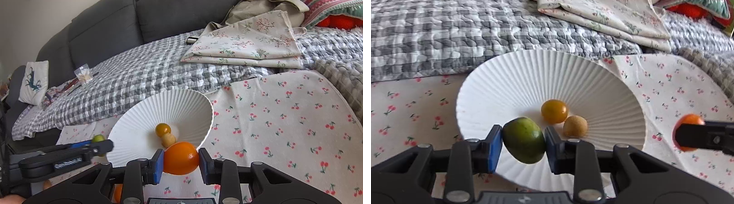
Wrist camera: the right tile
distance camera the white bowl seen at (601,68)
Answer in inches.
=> 12.0 in
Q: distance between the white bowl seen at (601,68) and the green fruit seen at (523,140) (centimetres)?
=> 21.0 cm
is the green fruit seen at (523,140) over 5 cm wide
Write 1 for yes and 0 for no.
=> 0
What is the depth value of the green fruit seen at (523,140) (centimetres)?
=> 13.5 cm
